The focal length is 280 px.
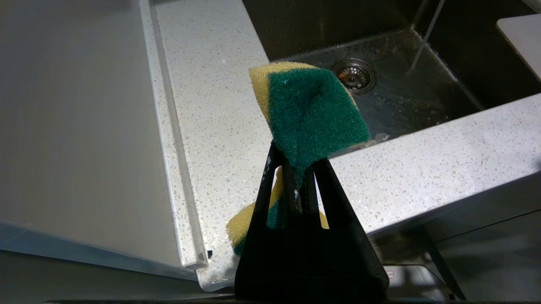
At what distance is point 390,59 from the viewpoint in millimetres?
735

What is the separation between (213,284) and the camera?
0.994ft

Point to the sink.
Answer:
(401, 96)

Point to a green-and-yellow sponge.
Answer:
(312,109)

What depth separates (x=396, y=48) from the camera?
0.750 meters

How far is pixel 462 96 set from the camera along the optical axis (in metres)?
0.672

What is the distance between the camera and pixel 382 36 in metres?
0.768

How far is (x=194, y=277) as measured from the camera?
326mm

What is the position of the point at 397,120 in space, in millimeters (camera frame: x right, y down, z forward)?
(299, -84, 645)

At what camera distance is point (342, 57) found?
741mm

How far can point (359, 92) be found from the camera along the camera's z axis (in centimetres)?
68.6

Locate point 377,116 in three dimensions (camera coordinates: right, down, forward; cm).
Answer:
(25.3, -9.4, 65.1)
